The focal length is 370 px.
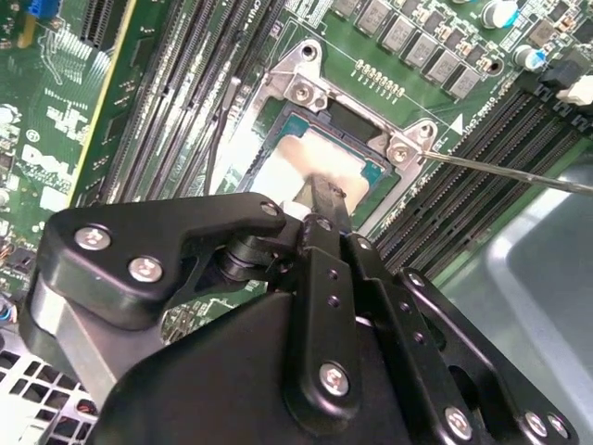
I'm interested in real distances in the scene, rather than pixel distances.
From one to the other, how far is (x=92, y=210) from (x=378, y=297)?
2.78 inches

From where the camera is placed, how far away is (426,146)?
0.153 m

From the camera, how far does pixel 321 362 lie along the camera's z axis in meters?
0.065

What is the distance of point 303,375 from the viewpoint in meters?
0.061

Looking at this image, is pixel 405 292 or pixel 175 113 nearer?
pixel 405 292

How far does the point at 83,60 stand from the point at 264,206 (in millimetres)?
96

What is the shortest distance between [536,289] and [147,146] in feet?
0.568

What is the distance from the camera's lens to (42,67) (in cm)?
14.1

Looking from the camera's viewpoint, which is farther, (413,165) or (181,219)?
(413,165)

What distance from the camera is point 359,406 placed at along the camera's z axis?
0.201ft

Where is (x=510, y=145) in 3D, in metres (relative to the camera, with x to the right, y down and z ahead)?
(0.089, -0.031, 0.149)

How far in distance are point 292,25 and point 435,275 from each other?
13.6cm

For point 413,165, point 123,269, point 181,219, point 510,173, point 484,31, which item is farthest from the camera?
point 413,165

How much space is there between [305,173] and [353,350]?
9.4 cm

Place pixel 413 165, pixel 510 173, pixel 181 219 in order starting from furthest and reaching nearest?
1. pixel 413 165
2. pixel 510 173
3. pixel 181 219

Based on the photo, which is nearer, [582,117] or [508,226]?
[582,117]

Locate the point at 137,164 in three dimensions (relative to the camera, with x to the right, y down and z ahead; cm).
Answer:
(-6.8, -2.4, 15.9)

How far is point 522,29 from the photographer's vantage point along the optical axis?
0.131 metres

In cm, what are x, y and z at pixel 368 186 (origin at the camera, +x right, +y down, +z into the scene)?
(3.1, -1.4, 15.7)

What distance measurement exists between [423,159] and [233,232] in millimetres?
94

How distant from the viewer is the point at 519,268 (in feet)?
0.534

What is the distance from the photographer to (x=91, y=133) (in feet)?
0.391

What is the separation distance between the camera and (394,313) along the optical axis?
3.50 inches
